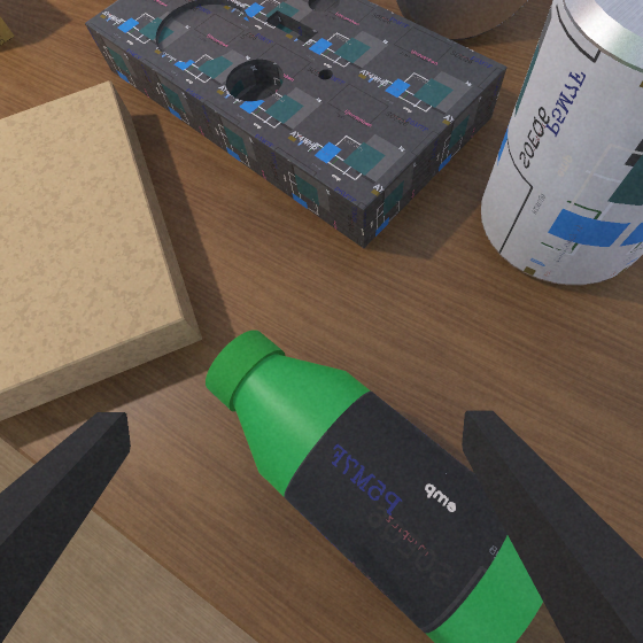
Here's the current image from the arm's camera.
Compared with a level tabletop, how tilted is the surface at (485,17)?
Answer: 90 degrees
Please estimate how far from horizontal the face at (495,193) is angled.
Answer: 90 degrees
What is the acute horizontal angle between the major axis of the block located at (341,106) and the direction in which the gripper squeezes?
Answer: 43 degrees
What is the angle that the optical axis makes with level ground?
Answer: 66 degrees
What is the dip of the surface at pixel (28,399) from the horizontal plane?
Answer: 90 degrees
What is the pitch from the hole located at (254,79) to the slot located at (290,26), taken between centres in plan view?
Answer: 4.2 centimetres
